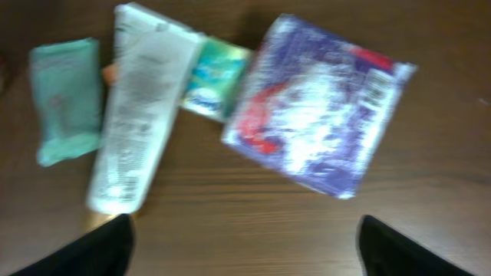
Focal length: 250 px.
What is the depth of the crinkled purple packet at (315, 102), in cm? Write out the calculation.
Physical span: about 11.9 cm
Edge pixels: (282, 173), (345, 42)
Span in pixels = sqrt((345 - 282)^2 + (173 - 42)^2) = 145 px
Distance = focal length * physical span / span in pixels = 250 * 11.9 / 145 = 20.5 cm
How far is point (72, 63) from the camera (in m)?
0.26
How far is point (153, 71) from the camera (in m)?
0.23
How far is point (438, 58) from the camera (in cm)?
25.7
